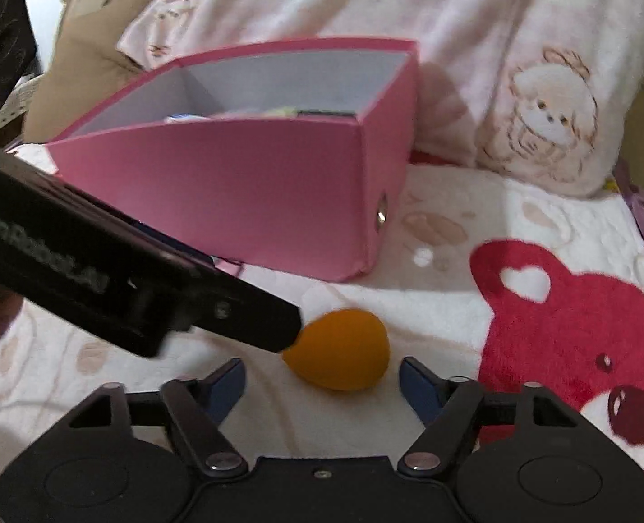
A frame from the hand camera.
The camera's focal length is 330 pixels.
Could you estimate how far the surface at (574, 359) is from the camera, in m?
The camera is separated from the surface at (574, 359) by 0.144 m.
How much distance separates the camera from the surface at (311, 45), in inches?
The surface at (311, 45) has a depth from the camera of 11.1 in.
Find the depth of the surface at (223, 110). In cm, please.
The camera is separated from the surface at (223, 110) by 37.4 cm.
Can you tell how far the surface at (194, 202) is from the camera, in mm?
Along the camera's viewing axis, the surface at (194, 202) is 198 mm out.
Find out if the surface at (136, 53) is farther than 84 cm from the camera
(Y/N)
N
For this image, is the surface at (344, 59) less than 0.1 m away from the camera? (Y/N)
N
